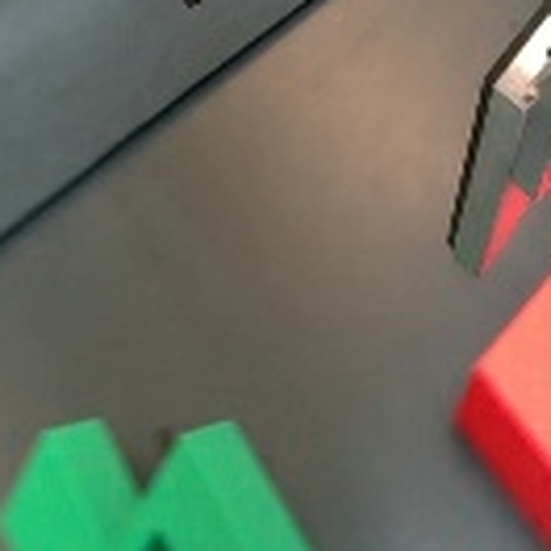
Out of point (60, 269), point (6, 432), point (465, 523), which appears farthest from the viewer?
point (60, 269)

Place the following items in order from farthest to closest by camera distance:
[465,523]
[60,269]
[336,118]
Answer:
[336,118] > [60,269] > [465,523]

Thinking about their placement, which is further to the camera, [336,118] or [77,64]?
[336,118]

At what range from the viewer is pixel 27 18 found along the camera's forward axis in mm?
367

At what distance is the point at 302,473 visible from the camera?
0.329 meters

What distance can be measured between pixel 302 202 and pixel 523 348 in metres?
0.146

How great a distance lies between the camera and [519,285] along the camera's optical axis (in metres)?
0.362

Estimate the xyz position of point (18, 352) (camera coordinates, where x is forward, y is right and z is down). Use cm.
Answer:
(35.6, -13.8, 3.1)

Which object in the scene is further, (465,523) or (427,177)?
(427,177)

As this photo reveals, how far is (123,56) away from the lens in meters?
0.390

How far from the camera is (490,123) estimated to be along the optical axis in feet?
0.360

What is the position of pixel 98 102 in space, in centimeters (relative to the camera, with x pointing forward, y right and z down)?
(38.7, -10.6, -7.8)

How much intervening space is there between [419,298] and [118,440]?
0.557ft

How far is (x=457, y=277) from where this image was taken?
1.200ft

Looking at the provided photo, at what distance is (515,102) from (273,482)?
248 millimetres

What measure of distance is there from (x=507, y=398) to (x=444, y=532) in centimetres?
6.5

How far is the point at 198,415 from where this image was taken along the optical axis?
13.44 inches

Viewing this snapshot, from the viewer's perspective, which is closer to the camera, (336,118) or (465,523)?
(465,523)

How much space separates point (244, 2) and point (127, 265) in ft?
0.494

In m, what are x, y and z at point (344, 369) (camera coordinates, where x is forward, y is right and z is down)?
(0.348, 0.037, 0.037)

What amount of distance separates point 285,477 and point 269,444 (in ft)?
0.050

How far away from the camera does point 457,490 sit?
1.063 feet

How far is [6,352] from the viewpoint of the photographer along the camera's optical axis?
1.169 ft
